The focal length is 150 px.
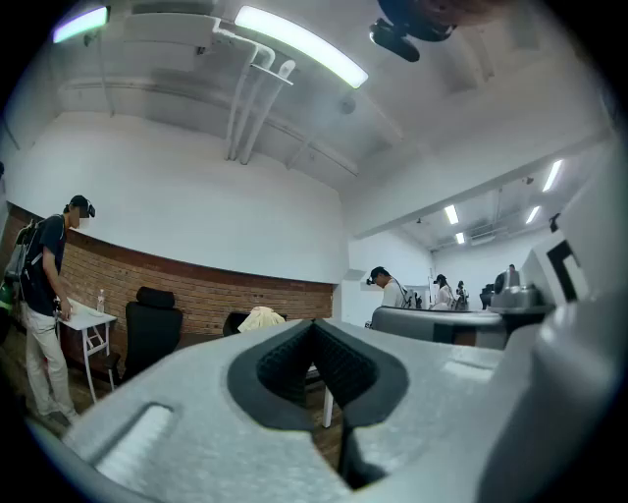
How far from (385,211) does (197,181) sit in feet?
8.081

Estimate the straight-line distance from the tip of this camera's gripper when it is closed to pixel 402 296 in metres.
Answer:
1.603

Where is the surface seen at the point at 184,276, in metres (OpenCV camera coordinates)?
(-1.312, 0.278, 1.202)

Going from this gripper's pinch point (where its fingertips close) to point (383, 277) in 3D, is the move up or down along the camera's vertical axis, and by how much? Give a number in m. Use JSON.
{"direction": "down", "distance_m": 0.274}

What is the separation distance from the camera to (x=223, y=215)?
1.487 m

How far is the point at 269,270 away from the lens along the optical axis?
5.445ft

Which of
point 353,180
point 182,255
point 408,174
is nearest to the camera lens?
point 182,255

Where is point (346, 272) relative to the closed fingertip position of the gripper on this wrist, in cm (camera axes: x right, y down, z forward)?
(46.7, 29.5, 203.3)

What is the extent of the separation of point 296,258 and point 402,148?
2.266 metres

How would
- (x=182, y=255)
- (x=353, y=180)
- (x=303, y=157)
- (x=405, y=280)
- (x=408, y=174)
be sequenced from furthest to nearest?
(x=405, y=280)
(x=353, y=180)
(x=303, y=157)
(x=408, y=174)
(x=182, y=255)

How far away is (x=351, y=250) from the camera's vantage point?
2231 millimetres

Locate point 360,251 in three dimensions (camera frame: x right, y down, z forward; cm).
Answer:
(74.9, 3.1, 235.3)

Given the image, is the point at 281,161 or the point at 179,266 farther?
the point at 281,161

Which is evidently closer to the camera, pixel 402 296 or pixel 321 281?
pixel 402 296

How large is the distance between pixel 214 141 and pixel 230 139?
499 mm

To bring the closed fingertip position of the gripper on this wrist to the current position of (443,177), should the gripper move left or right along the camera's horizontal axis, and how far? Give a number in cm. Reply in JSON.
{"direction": "right", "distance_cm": 154.4}

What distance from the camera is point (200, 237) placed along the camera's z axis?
1.304 metres

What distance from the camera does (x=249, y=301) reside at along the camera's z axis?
152.8 cm

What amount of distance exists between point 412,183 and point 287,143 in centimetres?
184.0

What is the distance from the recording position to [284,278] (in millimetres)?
1746

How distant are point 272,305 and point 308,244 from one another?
0.945 meters

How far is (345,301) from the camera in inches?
83.05

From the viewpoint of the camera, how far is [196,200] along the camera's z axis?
52.58 inches

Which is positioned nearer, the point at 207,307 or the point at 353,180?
the point at 207,307

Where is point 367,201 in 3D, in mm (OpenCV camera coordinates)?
(845, -758, 2236)

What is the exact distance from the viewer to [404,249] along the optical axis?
4027mm

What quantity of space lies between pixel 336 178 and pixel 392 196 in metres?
1.091
